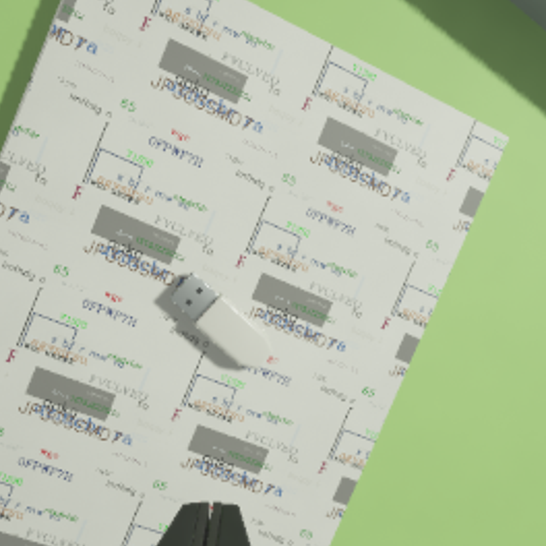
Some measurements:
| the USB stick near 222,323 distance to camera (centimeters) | 22.9 |
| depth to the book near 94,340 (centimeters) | 23.0 |
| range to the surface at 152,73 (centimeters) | 22.7 |
